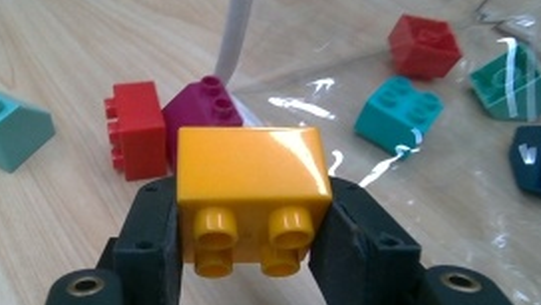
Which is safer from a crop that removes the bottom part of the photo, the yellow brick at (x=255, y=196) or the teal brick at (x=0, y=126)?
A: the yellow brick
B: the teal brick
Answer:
B
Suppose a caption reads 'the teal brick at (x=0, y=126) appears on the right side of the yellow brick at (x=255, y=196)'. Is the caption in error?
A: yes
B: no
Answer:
A
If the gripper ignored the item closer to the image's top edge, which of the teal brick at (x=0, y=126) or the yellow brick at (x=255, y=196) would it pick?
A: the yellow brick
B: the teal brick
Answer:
A
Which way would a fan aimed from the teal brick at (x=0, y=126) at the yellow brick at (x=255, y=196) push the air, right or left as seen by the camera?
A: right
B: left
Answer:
A
